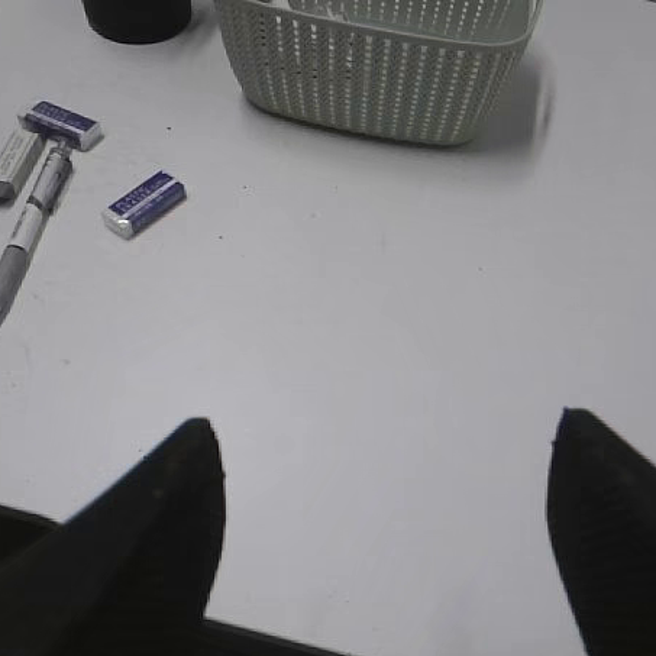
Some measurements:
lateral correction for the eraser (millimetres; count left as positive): 142
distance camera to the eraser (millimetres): 428
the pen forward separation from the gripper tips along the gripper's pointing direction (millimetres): 295
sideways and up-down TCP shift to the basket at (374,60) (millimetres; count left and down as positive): 3, -38
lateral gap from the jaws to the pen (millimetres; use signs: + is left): 202
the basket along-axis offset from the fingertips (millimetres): 362
